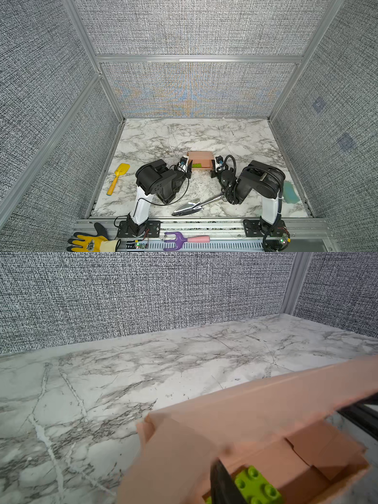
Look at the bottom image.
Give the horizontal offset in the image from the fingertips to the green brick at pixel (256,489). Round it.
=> 7 cm to the right.
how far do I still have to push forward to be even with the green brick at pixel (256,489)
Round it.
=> 2 cm.
